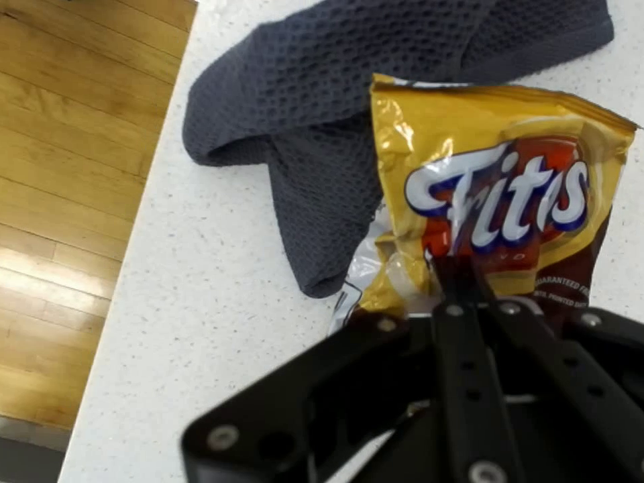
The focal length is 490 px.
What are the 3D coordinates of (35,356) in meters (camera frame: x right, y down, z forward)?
(-0.790, 0.320, 1.443)

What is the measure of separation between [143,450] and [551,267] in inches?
13.65

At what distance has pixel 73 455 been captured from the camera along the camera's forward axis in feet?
1.283

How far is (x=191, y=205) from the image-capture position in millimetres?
313

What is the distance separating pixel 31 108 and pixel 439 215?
4.126ft

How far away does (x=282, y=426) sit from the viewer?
0.298ft

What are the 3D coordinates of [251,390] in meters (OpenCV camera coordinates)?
(-0.014, 0.030, 0.101)

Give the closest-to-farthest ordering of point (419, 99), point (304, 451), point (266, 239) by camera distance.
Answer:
point (304, 451)
point (419, 99)
point (266, 239)

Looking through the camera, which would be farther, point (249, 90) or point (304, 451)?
point (249, 90)

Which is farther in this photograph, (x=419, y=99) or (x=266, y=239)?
(x=266, y=239)

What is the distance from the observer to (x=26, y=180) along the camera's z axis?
123.4cm

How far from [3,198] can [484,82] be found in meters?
1.294

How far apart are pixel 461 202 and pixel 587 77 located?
0.660 ft

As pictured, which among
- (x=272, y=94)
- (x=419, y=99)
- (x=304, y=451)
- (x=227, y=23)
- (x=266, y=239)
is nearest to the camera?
(x=304, y=451)

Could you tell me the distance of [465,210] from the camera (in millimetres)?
150

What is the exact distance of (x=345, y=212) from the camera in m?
0.250

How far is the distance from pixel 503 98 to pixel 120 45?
3.751 feet

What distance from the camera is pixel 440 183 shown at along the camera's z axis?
0.484 feet

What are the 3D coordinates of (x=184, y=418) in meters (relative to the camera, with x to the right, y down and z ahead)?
(-0.102, 0.132, 0.379)

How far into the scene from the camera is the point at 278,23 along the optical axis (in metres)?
0.187

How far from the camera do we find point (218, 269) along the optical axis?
1.089ft

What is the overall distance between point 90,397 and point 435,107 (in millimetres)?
336

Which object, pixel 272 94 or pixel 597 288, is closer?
pixel 272 94
